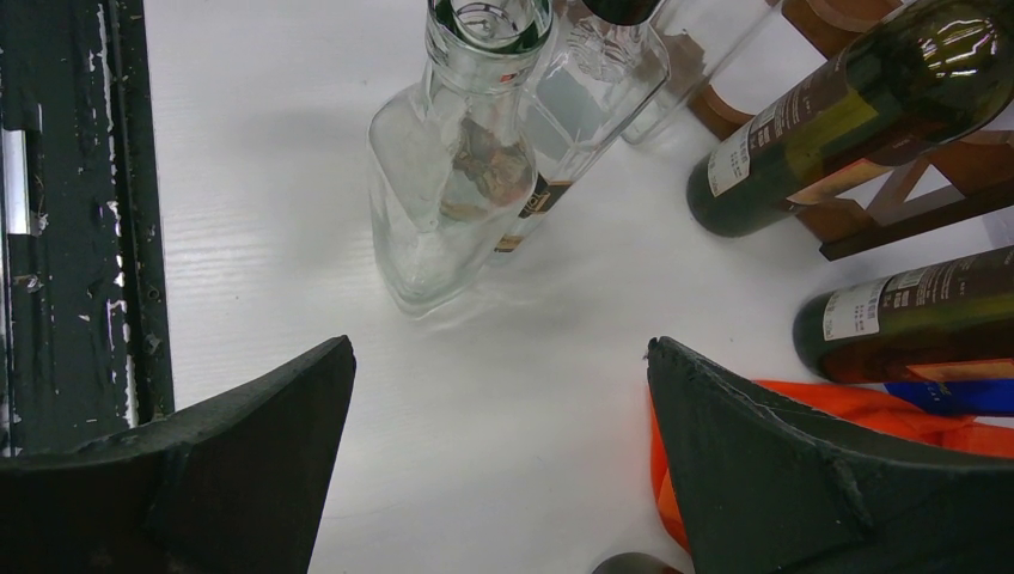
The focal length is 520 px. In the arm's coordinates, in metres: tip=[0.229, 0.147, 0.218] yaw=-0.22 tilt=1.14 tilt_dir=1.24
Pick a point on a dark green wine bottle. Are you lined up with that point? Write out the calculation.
Dark green wine bottle: at (914, 89)
Where the gripper would land, going straight down: (428, 384)
Offset right in the image ≈ 0.213 m
Offset up in the image ≈ 0.135 m
Image right, in the arm's axes = (cos(yaw), sin(yaw)) = (cos(-0.22), sin(-0.22)) = (0.976, -0.218)
Image up, in the arm's axes = (-sin(yaw), cos(yaw)) = (0.218, 0.976)
Move = offset right × image right + offset up × image up = 0.213 × (0.976, -0.218) + 0.135 × (0.218, 0.976) = (0.237, 0.085) m
Goal = tip + move = (0.229, 0.147) + (0.237, 0.085) = (0.466, 0.232) m
Distance to move = √(0.237² + 0.085²) = 0.252 m
Lined up (within 0.02 m)? 0.252 ≥ 0.02, so no
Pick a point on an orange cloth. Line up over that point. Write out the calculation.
Orange cloth: at (878, 411)
Where the gripper would land, going straight down: (428, 384)
Offset right in the image ≈ 0.331 m
Offset up in the image ≈ -0.018 m
Image right, in the arm's axes = (cos(yaw), sin(yaw)) = (cos(-0.22), sin(-0.22)) = (0.976, -0.218)
Image up, in the arm's axes = (-sin(yaw), cos(yaw)) = (0.218, 0.976)
Move = offset right × image right + offset up × image up = 0.331 × (0.976, -0.218) + (-0.018) × (0.218, 0.976) = (0.319, -0.090) m
Goal = tip + move = (0.229, 0.147) + (0.319, -0.090) = (0.548, 0.057) m
Distance to move = √(0.319² + (-0.090)²) = 0.331 m
Lined up to begin with (within 0.02 m)? 0.331 ≥ 0.02, so no
